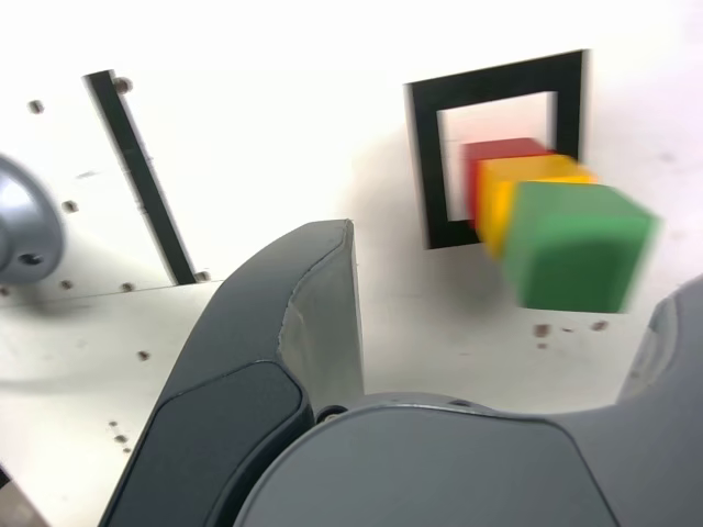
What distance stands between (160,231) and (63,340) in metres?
0.15

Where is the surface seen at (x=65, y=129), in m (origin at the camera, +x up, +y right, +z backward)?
(0.088, -0.184, -0.276)

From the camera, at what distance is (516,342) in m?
0.32

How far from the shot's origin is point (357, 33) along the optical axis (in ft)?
0.77

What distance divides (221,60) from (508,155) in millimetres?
171

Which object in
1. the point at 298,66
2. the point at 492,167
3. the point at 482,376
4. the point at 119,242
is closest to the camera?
the point at 492,167

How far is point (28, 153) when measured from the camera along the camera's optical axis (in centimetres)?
28.6

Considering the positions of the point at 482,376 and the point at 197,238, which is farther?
the point at 482,376

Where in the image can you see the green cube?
(577, 247)

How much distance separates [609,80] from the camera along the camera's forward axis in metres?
0.23

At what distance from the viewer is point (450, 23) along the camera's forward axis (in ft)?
0.75

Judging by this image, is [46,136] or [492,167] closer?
[492,167]

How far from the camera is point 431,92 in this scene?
24.6cm

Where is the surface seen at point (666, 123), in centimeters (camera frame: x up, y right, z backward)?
(8.0, 18.1, -24.1)

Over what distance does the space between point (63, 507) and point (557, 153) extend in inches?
23.88

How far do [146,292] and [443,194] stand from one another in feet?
0.77

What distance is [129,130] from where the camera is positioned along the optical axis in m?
0.27

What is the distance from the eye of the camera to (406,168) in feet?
0.88
